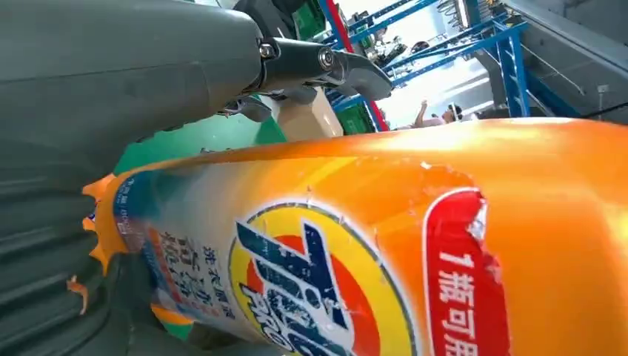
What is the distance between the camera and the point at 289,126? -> Maybe 886 millimeters.
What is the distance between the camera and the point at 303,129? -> Maybe 890 millimeters.
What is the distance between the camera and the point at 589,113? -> Maybe 3332 millimeters.
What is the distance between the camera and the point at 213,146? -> Maybe 600 millimeters.
